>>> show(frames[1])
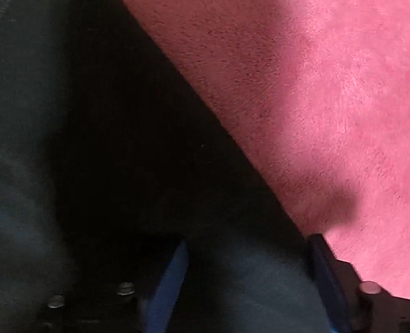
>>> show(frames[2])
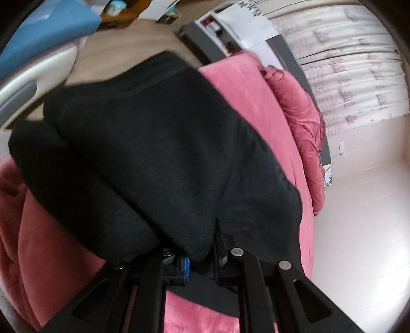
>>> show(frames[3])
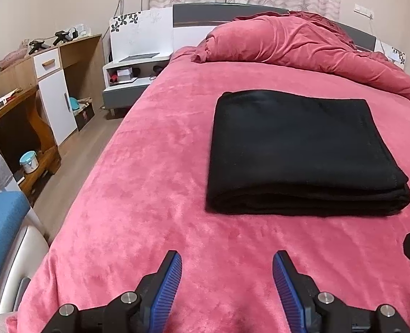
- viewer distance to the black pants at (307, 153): 10.2 in
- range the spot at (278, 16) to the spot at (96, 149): 65.3 in
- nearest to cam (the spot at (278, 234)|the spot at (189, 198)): The spot at (278, 234)
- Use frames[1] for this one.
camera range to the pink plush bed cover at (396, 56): 3.0 in
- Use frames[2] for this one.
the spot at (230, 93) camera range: 12.2 in
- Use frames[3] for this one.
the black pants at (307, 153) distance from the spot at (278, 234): 4.3 in
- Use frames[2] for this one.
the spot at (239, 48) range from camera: 47.0 in
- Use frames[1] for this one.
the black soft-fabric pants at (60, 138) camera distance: 2.9 in
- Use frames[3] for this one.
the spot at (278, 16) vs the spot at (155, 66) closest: The spot at (278, 16)
